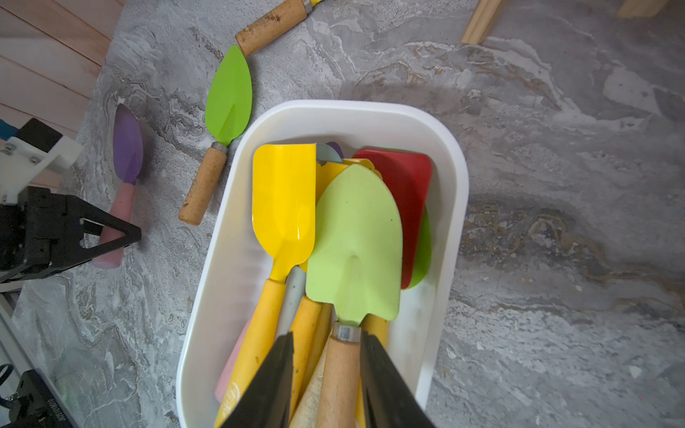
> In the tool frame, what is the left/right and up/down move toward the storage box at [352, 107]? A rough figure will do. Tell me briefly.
Shift 1 cm right and 7 cm up.
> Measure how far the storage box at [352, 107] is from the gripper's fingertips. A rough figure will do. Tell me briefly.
Estimated at 13 cm.
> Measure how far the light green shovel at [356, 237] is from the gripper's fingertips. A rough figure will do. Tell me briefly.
Estimated at 8 cm.
